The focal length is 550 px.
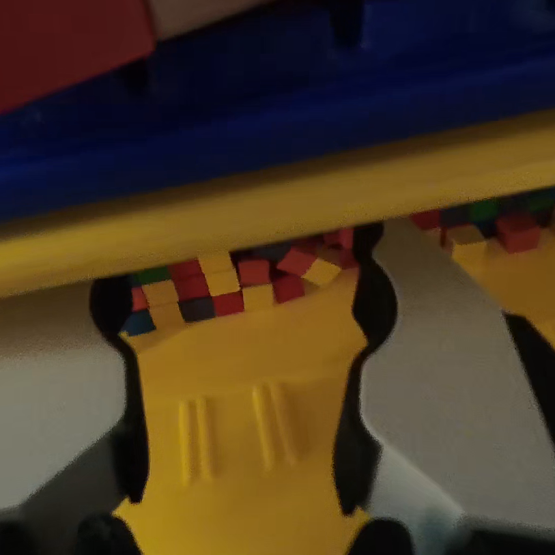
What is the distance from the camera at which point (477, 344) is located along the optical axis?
0.287 ft

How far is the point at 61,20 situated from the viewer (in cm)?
6.0

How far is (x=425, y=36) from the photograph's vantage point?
7.9 centimetres

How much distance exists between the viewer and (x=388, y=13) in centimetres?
7.7

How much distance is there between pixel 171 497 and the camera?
151 millimetres

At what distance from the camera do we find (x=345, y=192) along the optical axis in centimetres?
7.4

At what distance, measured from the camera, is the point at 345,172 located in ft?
0.255
